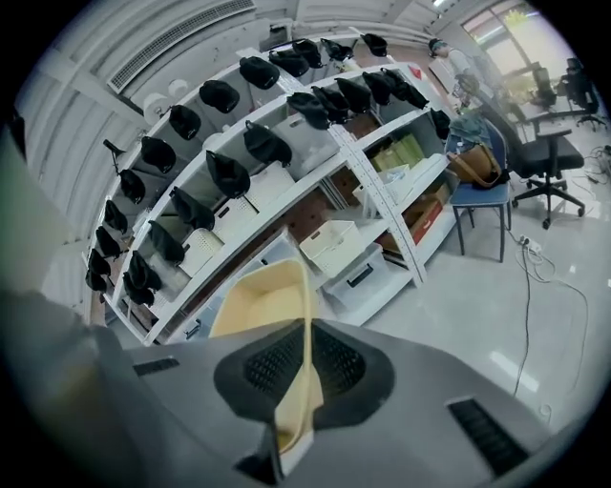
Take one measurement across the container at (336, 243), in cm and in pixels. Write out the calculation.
Actual size ≈ 23.4 cm
Edge pixels: (314, 263), (355, 226)
Apparent size = sqrt((355 - 314)^2 + (263 - 226)^2) = 55 px
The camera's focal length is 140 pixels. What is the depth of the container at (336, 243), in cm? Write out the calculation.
Depth = focal length * actual size / apparent size = 140 * 23.4 / 55 = 59.6 cm
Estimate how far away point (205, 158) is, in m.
0.518
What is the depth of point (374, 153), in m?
0.989
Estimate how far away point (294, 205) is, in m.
1.257
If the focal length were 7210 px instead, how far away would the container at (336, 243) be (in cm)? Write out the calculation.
Depth = focal length * actual size / apparent size = 7210 * 23.4 / 55 = 3067.5 cm
